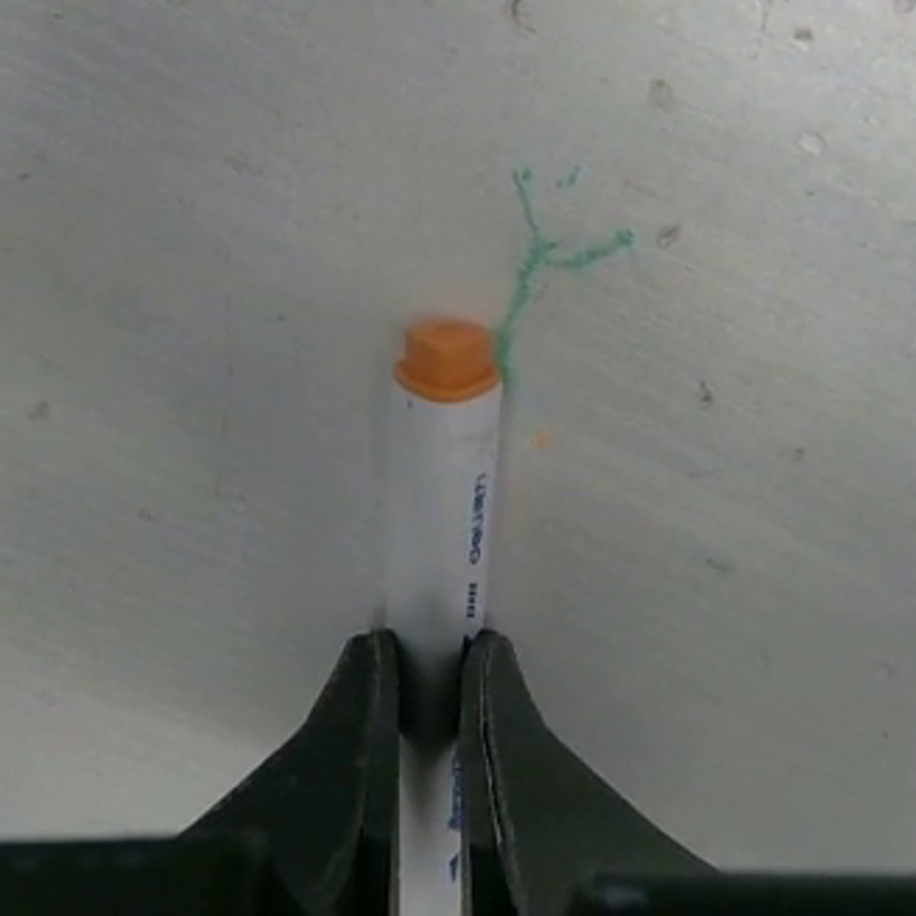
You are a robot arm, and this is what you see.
In the real world, how wide is the short peach-orange pen cap? The short peach-orange pen cap: about 0.011 m.
From where this photo was taken, how far away is the short peach-orange pen cap? The camera is 0.132 m from the short peach-orange pen cap.
